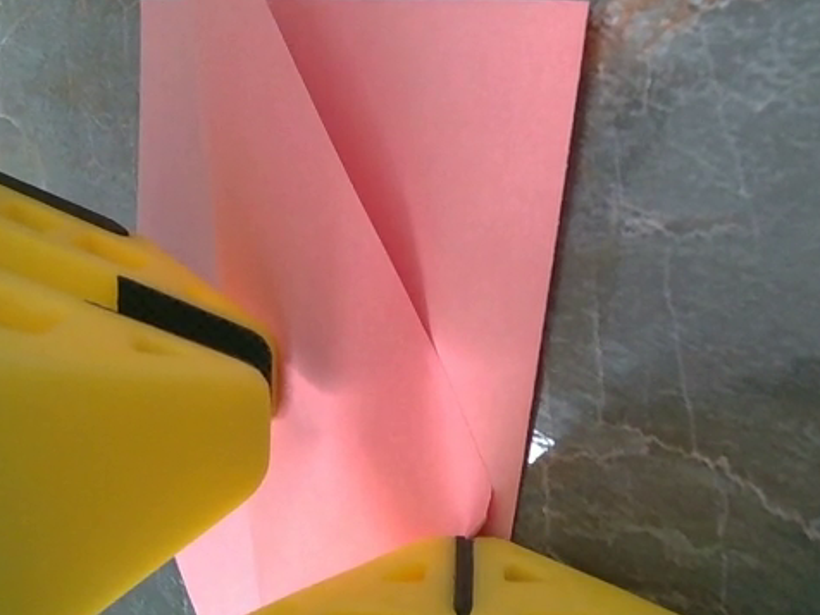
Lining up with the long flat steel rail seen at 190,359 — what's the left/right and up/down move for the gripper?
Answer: I can't answer that: there isn't a long flat steel rail in the photo.
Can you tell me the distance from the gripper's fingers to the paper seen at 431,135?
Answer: around 2.3 in
